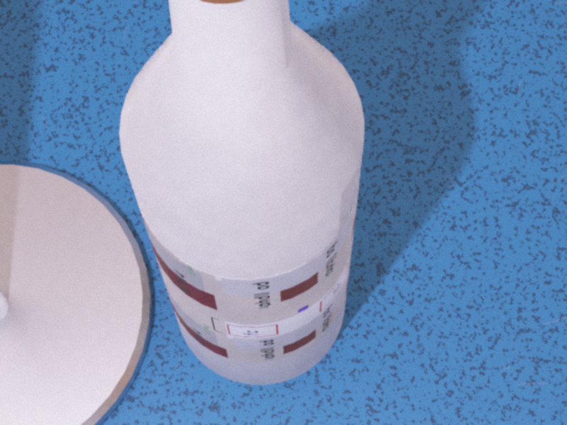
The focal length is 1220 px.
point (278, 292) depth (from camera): 417 millimeters
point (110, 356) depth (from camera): 530 millimeters
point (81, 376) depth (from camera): 527 millimeters
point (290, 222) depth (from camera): 364 millimeters
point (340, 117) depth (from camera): 361 millimeters
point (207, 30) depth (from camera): 296 millimeters
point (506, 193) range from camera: 570 millimeters
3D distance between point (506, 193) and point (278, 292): 189 millimeters
